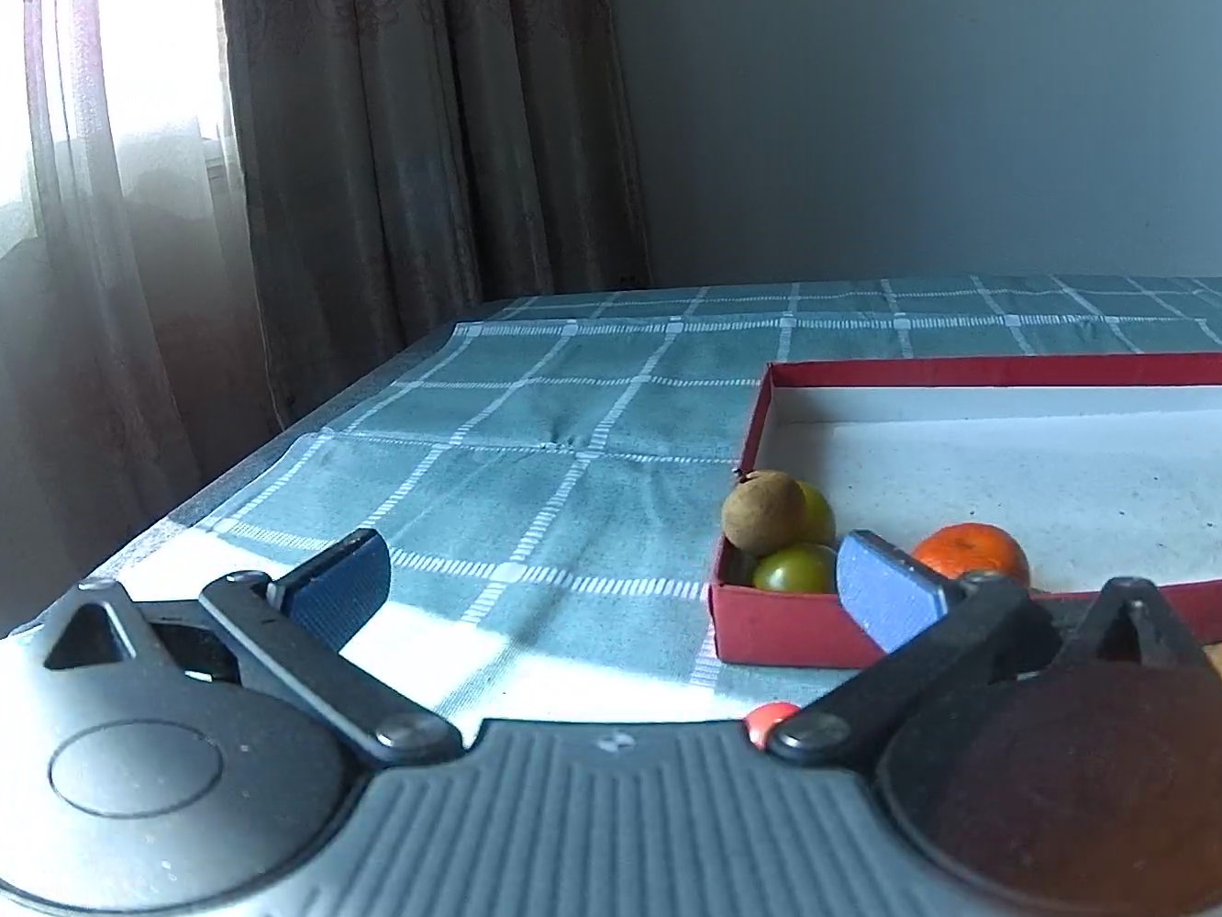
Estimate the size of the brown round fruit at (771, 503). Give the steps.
True size ~ 2.8 cm
Edge pixels: (739, 548), (791, 477)
Apparent size = sqrt((791 - 739)**2 + (548 - 477)**2) = 88 px
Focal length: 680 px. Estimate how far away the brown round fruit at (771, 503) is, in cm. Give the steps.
Distance = focal length * true size / apparent size = 680 * 2.8 / 88 = 21.6 cm
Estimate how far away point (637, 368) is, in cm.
48.2
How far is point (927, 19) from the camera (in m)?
1.002
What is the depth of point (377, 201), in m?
0.857
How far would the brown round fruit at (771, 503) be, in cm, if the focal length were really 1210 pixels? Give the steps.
Distance = focal length * true size / apparent size = 1210 * 2.8 / 88 = 38.5 cm
